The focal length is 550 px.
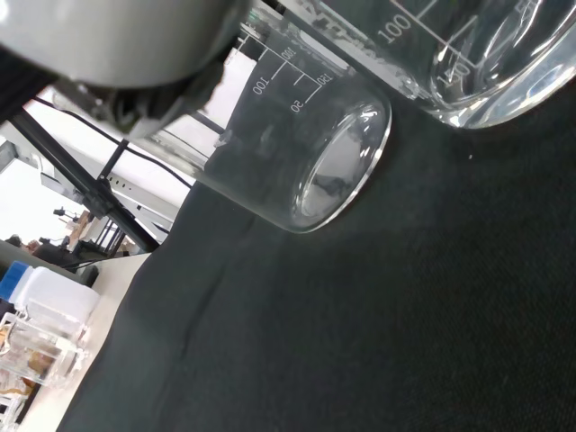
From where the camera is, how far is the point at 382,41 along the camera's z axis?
12.7 centimetres

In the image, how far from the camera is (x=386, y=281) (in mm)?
142

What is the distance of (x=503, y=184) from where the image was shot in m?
0.12

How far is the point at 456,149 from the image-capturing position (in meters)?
0.14

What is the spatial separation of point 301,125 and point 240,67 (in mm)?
33

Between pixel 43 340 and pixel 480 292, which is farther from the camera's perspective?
pixel 43 340

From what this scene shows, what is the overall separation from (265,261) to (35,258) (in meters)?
0.74

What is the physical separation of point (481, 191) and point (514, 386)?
49mm

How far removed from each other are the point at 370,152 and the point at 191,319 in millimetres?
139

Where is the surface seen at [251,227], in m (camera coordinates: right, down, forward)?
(-0.019, 0.005, 0.269)

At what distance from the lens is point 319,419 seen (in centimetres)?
13.7

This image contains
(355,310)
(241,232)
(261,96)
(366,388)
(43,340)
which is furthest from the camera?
(43,340)

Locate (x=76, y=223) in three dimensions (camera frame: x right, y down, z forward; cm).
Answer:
(-152.2, 4.7, 395.1)

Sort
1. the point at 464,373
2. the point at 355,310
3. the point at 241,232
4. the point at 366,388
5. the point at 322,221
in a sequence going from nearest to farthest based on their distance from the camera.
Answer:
the point at 464,373, the point at 366,388, the point at 355,310, the point at 322,221, the point at 241,232

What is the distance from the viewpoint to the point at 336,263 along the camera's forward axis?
17.1 centimetres

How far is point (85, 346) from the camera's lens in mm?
594

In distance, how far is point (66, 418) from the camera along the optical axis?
437 mm

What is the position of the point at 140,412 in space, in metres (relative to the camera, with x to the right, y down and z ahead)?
(-0.073, 0.095, 0.270)

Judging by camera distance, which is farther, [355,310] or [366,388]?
[355,310]

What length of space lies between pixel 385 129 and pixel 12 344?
1.820 ft

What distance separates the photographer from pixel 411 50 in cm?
12.7

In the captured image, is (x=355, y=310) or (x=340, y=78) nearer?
(x=355, y=310)
